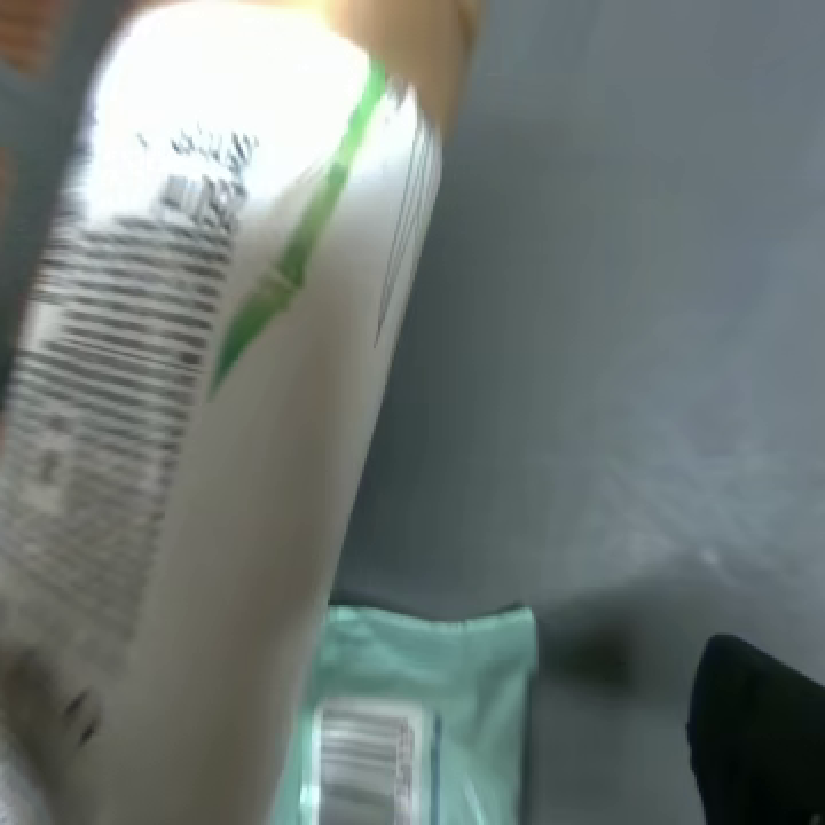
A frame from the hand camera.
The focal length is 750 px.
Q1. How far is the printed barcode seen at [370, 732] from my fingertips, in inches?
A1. 1.0 in

